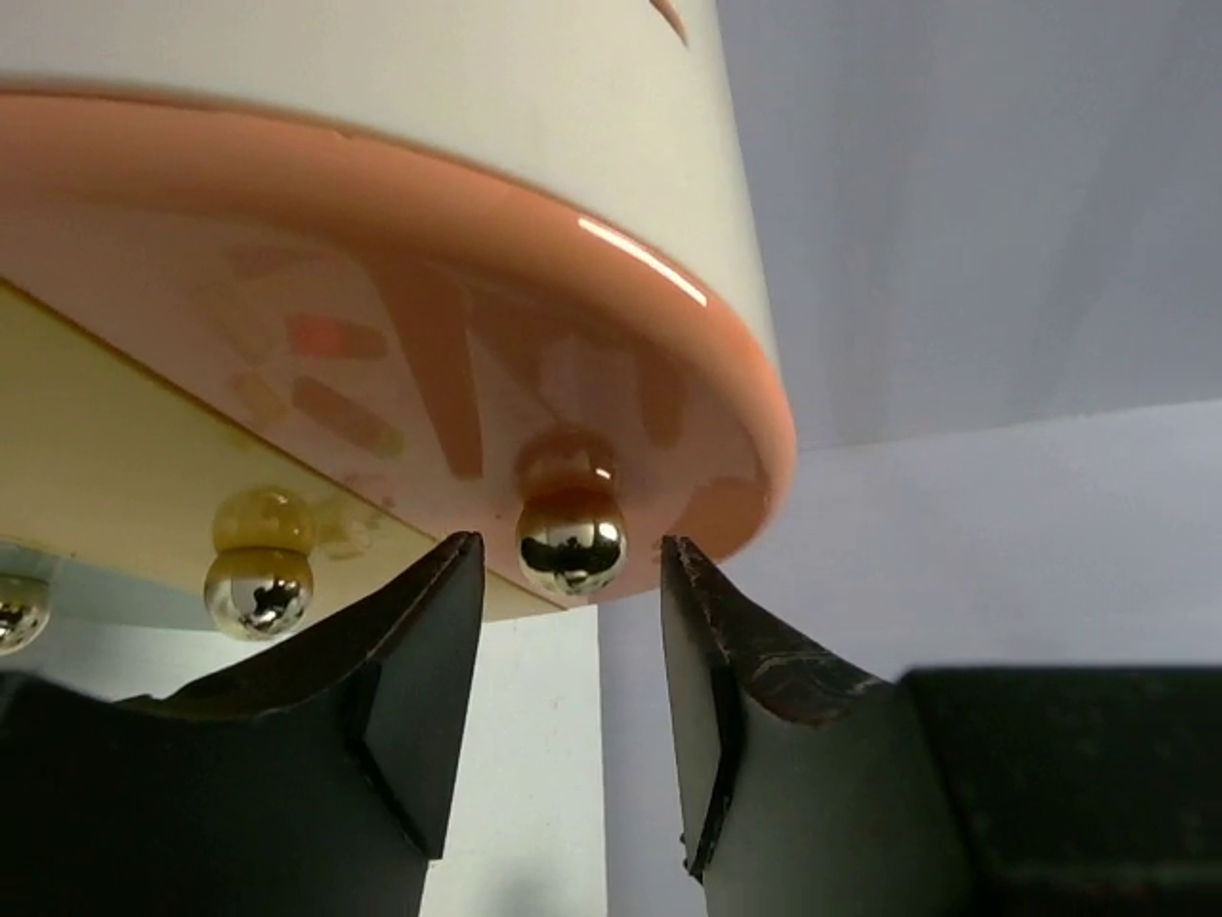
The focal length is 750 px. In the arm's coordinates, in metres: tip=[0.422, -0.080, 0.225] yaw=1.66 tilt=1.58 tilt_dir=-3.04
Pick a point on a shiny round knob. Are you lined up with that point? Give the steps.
Shiny round knob: at (569, 530)
Spot straight below the gripper: (569, 550)
Gap right in the picture ≈ -0.004 m
Gap up in the picture ≈ 0.001 m
Picture right, in the arm's axes = (cos(yaw), sin(yaw)) = (cos(1.66), sin(1.66)) = (-0.089, 0.996)
Picture up, in the arm's axes = (-sin(yaw), cos(yaw)) = (-0.996, -0.089)
Move = gap right × picture right + gap up × picture up = -0.004 × (-0.089, 0.996) + 0.001 × (-0.996, -0.089) = (-0.001, -0.004) m
Goal = tip + move = (0.422, -0.080) + (-0.001, -0.004) = (0.421, -0.084) m
Distance to move = √((-0.001)² + (-0.004)²) = 0.004 m
Lined up (within 0.02 m)? 0.004 < 0.02, so yes
